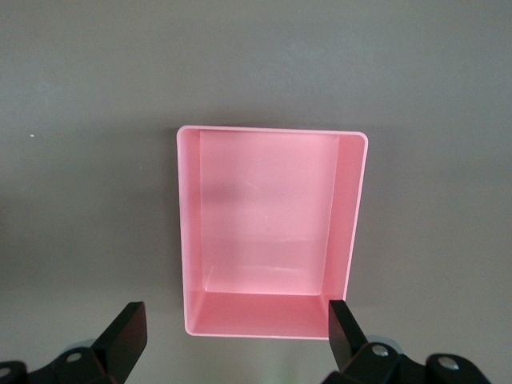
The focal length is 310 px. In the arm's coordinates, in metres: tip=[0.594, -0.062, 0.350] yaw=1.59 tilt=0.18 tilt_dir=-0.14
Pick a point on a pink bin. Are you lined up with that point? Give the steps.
Pink bin: at (348, 232)
Spot straight below the gripper: (255, 167)
Gap right in the picture ≈ 0.136 m
Gap up in the picture ≈ -0.080 m
Picture right, in the arm's axes = (cos(yaw), sin(yaw)) = (cos(1.59), sin(1.59)) = (-0.019, 1.000)
Picture up, in the arm's axes = (-sin(yaw), cos(yaw)) = (-1.000, -0.019)
Move = gap right × picture right + gap up × picture up = 0.136 × (-0.019, 1.000) + (-0.080) × (-1.000, -0.019) = (0.077, 0.138) m
New position = tip + move = (0.594, -0.062) + (0.077, 0.138) = (0.671, 0.076) m
Length of the move = √(0.077² + 0.138²) = 0.158 m
Lined up (within 0.02 m)? 0.158 ≥ 0.02, so no
